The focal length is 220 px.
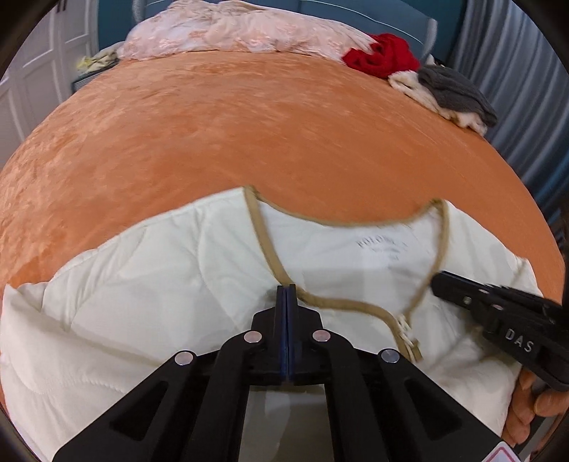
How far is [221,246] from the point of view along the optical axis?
0.416 feet

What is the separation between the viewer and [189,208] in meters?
0.139

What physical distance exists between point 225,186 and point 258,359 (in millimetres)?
128

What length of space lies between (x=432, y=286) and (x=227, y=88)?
399mm

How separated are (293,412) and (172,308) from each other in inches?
3.18

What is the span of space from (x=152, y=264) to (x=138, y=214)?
48 millimetres

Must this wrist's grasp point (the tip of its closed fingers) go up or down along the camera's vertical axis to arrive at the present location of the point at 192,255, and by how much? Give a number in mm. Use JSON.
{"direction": "up", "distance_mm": 26}

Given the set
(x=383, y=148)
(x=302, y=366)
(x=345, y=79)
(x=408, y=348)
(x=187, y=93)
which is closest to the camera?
(x=302, y=366)

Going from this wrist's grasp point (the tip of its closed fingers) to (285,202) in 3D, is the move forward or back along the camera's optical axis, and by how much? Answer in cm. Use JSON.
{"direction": "forward", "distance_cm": 2.8}

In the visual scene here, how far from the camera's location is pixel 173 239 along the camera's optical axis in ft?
0.405

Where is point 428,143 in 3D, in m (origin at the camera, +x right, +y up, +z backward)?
(0.255, 0.173, -0.307)

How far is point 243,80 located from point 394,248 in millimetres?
415

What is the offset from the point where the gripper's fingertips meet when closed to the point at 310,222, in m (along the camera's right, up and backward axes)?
(0.017, 0.046, -0.016)

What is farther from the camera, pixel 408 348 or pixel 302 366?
pixel 408 348

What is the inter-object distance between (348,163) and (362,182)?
0.028m

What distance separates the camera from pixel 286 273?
0.122 m

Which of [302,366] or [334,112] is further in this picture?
[334,112]

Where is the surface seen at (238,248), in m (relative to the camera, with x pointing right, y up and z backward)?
(-0.028, -0.005, -0.128)

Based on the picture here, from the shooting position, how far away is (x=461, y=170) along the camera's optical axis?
0.915 ft

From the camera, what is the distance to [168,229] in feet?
0.415

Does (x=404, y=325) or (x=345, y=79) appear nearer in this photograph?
(x=404, y=325)

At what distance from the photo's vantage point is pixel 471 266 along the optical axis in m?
0.133

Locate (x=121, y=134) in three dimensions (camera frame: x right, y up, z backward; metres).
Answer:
(-0.203, 0.130, -0.195)

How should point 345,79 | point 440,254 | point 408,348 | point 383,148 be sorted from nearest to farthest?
point 408,348, point 440,254, point 383,148, point 345,79

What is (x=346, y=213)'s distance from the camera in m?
0.162

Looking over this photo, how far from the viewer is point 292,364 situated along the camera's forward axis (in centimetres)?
6.8

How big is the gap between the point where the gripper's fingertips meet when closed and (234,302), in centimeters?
3.3
